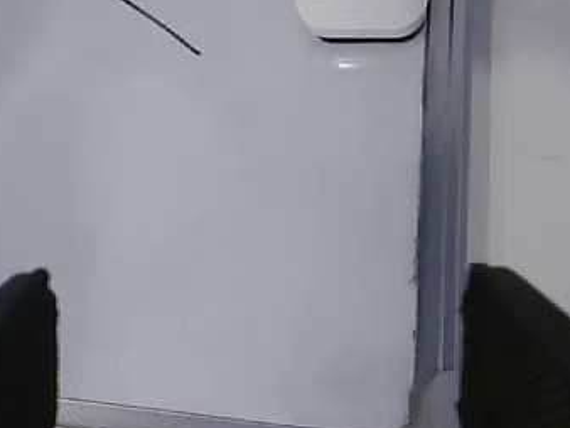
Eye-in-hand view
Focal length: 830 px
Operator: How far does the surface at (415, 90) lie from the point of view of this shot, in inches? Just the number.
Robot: 16
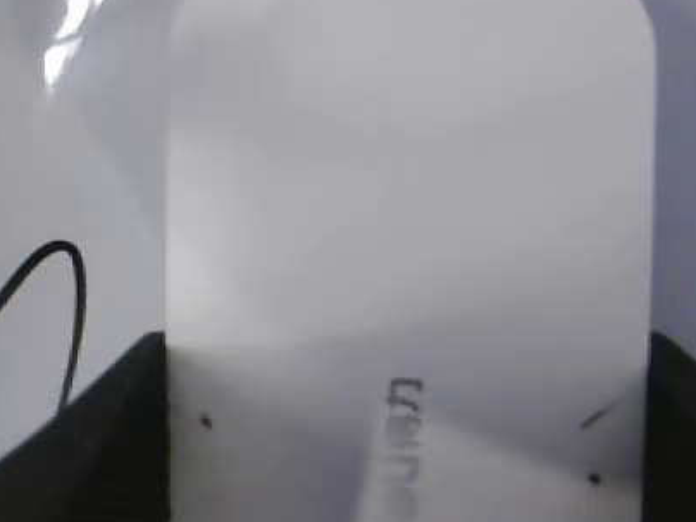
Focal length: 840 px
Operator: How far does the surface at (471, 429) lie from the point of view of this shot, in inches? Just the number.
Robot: 4
